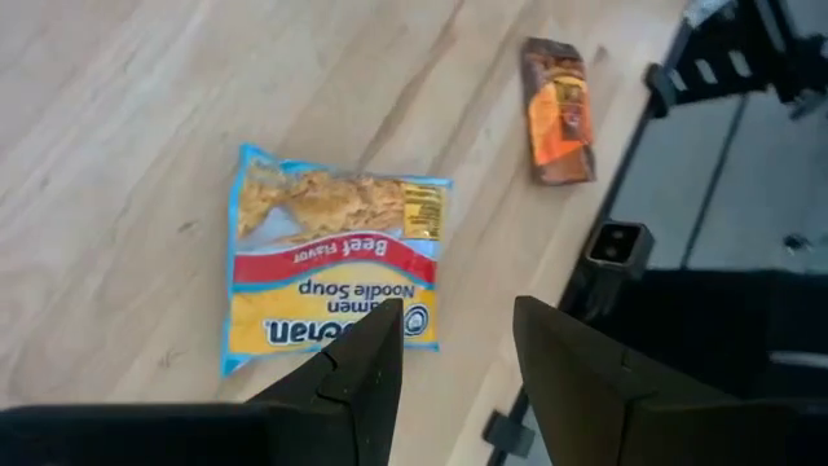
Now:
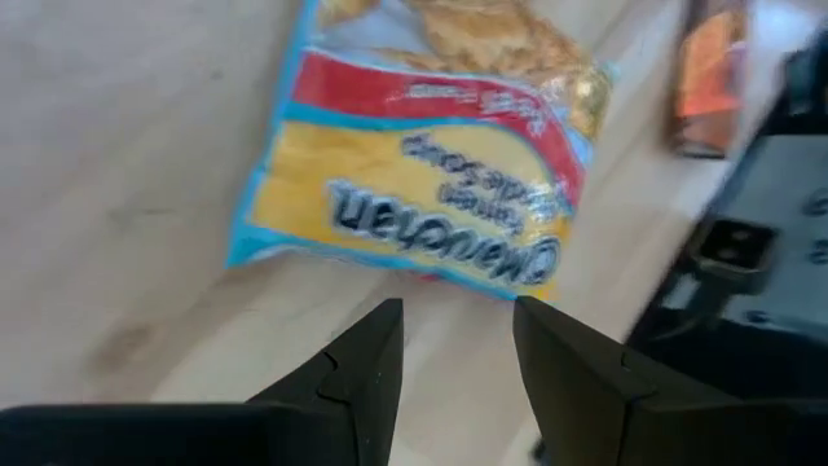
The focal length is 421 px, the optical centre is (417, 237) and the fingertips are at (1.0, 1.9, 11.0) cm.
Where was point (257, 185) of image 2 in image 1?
[227, 331]
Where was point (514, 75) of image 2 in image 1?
[358, 227]
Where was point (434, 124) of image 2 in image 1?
[313, 272]
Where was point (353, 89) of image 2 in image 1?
[264, 268]
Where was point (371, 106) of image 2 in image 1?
[276, 274]
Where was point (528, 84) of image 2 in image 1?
[367, 229]
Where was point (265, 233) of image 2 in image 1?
[237, 355]
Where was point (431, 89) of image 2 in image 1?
[307, 253]
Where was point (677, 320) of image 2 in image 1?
[585, 309]
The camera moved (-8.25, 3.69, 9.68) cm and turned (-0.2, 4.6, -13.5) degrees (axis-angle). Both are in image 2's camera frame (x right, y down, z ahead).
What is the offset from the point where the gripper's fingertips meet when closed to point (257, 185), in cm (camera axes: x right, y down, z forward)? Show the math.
In image 1: (227, 331)
Lens distortion: small
Without the rotation = (227, 331) rotated by (0.2, -4.6, 13.5) degrees = (168, 280)
Disparity in y = 280 − 185 = 95 px
Pixels from centre = 280 − 237 = 43 px
Depth = (focal length × move down − pixels from centre × move ahead) ÷ disparity = (421 × 3.69 − 43 × 9.68) ÷ 95 = (1553.49 − 416.24) ÷ 95 = 1137.25 ÷ 95 = 12.0 cm
Right of the camera = (x − centre x) × depth ÷ focal length = (257 − 417) × 12.0 ÷ 421 = -4.6 cm
Down from the camera = (y − centre y) × depth ÷ focal length = (185 − 237) × 12.0 ÷ 421 = -1.5 cm
Offset = (right, down, depth) − fingertips = (-4.6, -1.5, 12.0) − (1.0, 1.9, 11.0) = (-5.6, -3.4, 1.0) cm
Between the fingers? no
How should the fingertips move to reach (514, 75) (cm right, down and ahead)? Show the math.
In image 1: (358, 227)
Lens distortion: small
Without the rotation = (358, 227) rotated by (0.2, -4.6, 13.5) degrees = (328, 208)
Disparity in x = 328 − 514 = -186 px
Pixels from centre = 328 − 417 = -89 px
Depth = (focal length × move right − pixels from centre × move ahead) ÷ disparity = (421 × (-8.25) − (-89) × 9.68) ÷ (-186) = (-3473.25 − (-861.52)) ÷ (-186) = -2611.73 ÷ (-186) = 14.0 cm
Right of the camera = (x − centre x) × depth ÷ focal length = (514 − 417) × 14.0 ÷ 421 = 3.2 cm
Down from the camera = (y − centre y) × depth ÷ focal length = (75 − 237) × 14.0 ÷ 421 = -5.4 cm
Offset = (right, down, depth) − fingertips = (3.2, -5.4, 14.0) − (1.0, 1.9, 11.0) = (2.2, -7.3, 3.0) cm
Between the fingers? no
